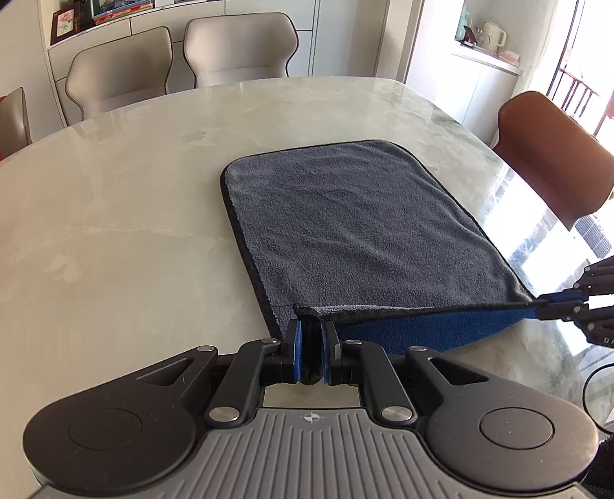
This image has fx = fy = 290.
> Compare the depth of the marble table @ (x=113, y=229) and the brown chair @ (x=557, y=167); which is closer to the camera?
The marble table
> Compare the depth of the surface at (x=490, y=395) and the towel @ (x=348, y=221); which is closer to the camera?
The surface at (x=490, y=395)
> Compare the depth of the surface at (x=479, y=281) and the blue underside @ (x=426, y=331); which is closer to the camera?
The blue underside @ (x=426, y=331)
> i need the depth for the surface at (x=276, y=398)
Around 19.9 cm
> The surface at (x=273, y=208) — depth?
Around 31.8 cm
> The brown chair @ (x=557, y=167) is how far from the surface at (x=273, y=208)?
Around 88.7 cm
